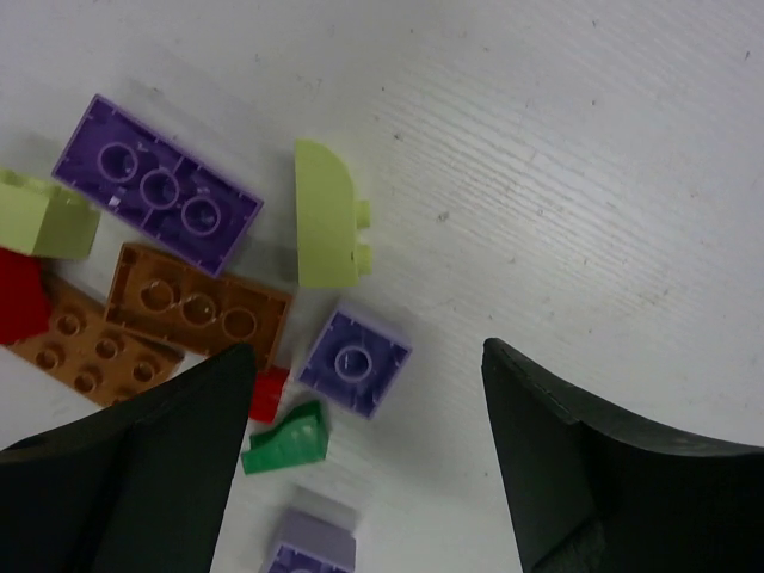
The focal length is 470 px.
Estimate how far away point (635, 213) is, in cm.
18.5
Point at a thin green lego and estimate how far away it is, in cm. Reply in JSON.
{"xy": [332, 257], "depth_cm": 15.3}
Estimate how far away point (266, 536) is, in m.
0.20
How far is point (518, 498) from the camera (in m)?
0.11
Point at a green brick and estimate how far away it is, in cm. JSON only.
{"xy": [45, 220], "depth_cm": 14.9}
